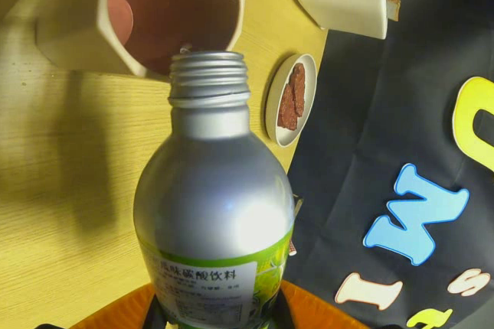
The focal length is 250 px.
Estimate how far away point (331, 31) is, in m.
0.594
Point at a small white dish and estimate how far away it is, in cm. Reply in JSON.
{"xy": [273, 127], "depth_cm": 41.9}
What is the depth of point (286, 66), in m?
0.374
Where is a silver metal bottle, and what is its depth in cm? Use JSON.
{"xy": [214, 206], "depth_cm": 7.5}
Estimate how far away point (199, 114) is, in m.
0.077
